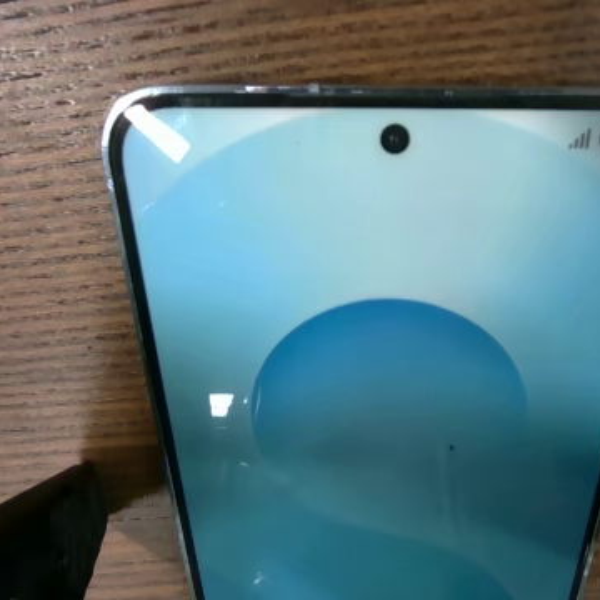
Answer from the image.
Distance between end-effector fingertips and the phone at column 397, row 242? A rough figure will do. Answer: Roughly 2in
